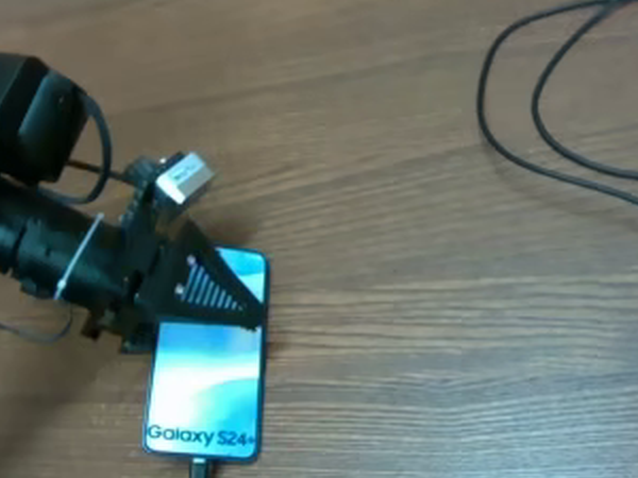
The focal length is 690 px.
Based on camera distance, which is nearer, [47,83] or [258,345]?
[47,83]

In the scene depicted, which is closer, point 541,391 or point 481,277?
point 541,391

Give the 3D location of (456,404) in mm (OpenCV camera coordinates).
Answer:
(88, 107, 437)

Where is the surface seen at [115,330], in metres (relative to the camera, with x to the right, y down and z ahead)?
(-0.131, 0.059, 0.442)

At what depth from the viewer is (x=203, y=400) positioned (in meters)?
0.453

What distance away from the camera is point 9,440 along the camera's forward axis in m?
0.513

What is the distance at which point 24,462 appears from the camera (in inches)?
19.69

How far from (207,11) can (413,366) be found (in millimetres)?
445

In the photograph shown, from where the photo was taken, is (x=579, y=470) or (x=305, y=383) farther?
(x=305, y=383)

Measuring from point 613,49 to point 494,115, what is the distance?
108 millimetres

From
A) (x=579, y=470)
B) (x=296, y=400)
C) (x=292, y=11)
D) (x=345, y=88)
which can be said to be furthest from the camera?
(x=292, y=11)

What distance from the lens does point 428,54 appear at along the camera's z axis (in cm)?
60.2

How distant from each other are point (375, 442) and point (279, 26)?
0.417 metres

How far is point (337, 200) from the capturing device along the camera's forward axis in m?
0.547

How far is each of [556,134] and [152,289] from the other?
31.9 centimetres

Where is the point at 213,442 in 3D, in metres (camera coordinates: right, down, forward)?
(-0.069, 0.134, 0.443)

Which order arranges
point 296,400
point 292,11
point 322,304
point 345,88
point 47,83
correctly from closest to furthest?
point 47,83 → point 296,400 → point 322,304 → point 345,88 → point 292,11

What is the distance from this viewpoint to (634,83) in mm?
529

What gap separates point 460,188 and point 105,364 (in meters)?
0.302

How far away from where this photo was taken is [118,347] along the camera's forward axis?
530 mm

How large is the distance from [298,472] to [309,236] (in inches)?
7.11

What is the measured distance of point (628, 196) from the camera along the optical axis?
479 millimetres

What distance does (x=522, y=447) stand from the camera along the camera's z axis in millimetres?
413
